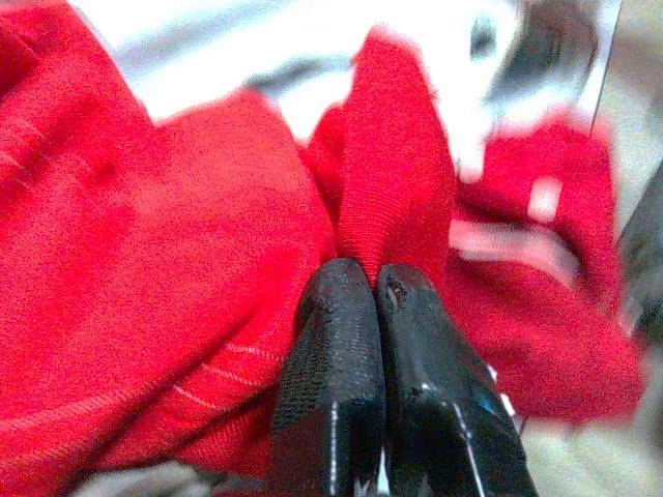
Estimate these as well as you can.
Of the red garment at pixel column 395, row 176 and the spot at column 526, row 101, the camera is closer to the red garment at pixel column 395, row 176.
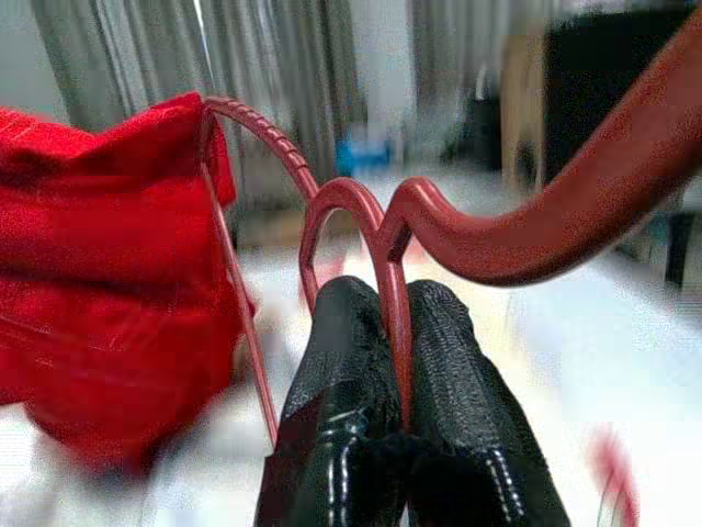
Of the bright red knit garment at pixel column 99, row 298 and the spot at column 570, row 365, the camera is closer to the bright red knit garment at pixel column 99, row 298.
